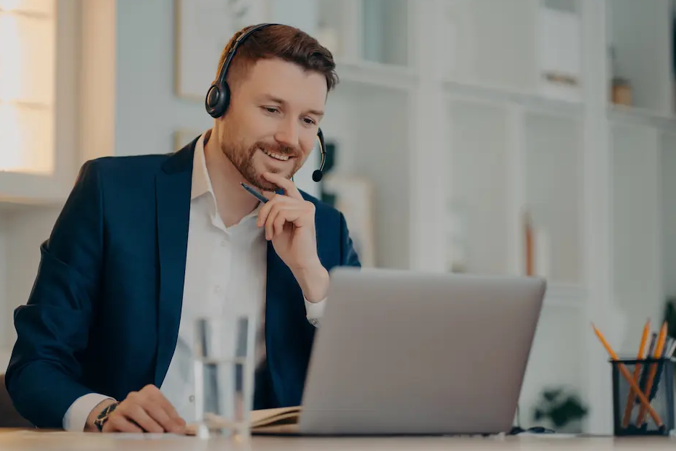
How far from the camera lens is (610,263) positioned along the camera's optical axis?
7769 mm

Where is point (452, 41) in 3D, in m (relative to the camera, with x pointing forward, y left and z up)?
(7.26, -0.48, 0.77)

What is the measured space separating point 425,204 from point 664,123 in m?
2.05

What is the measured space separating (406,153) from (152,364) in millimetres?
3526

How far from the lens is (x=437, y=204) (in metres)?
6.62

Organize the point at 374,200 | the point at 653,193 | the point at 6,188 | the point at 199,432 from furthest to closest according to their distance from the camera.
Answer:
the point at 653,193, the point at 374,200, the point at 6,188, the point at 199,432

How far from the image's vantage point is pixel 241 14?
216 inches

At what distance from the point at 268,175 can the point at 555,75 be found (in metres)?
4.32

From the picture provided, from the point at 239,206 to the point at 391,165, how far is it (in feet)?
10.6

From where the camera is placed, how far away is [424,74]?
6.63 m

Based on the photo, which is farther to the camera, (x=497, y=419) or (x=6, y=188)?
(x=6, y=188)

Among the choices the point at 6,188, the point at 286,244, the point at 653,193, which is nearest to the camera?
the point at 286,244

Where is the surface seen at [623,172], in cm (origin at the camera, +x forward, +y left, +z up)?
(818, -134, 25)

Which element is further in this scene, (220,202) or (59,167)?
(59,167)

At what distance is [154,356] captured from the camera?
123 inches

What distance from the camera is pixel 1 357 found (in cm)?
501

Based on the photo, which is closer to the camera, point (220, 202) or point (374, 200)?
point (220, 202)

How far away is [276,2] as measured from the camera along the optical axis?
5683mm

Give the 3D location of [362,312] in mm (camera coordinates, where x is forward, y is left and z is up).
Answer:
(1766, -25, -88)

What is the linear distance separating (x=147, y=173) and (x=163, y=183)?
4 cm

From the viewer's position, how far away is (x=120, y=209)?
127 inches

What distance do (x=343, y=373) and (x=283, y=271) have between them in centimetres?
152

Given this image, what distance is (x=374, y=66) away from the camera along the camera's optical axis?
21.0 feet
